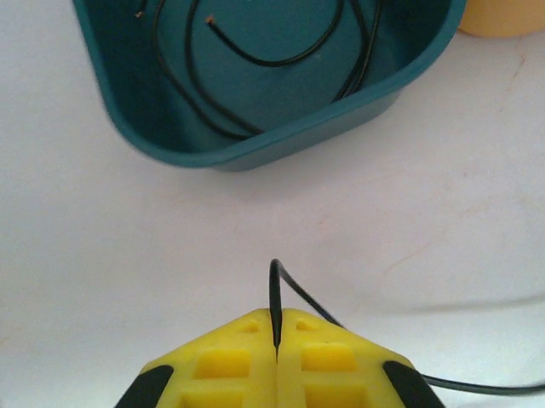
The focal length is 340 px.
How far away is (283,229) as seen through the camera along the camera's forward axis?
0.640ft

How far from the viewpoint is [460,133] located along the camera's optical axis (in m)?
0.18

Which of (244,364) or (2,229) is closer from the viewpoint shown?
(244,364)

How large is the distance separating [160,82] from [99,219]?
0.10 m

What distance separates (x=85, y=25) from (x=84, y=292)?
156mm

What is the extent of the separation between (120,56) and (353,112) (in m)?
0.12

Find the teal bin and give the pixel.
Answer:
(281, 149)

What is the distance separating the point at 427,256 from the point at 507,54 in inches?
4.79

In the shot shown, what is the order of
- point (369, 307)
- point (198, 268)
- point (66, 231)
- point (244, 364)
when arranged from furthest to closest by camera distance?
point (66, 231) > point (198, 268) > point (369, 307) > point (244, 364)

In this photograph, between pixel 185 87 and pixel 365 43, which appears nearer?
pixel 365 43

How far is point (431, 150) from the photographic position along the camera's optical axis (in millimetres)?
186

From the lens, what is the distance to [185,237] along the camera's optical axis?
0.21 meters

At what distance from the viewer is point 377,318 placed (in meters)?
0.18

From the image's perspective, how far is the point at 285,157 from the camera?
7.90 inches

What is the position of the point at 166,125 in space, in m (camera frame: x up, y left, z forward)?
(0.045, 0.062, 0.193)

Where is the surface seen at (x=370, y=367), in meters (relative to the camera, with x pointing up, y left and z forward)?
(-0.030, -0.018, 0.061)

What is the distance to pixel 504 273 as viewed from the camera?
0.562 feet

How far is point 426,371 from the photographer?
0.17 metres
